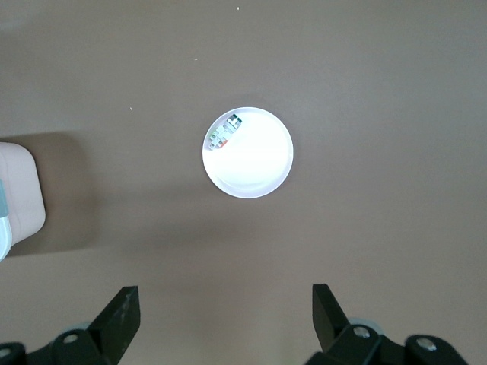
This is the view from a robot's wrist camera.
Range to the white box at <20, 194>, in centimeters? 55
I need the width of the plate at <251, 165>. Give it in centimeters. 18
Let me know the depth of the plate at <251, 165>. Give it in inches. 24
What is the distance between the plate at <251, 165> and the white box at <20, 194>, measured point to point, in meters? 0.44
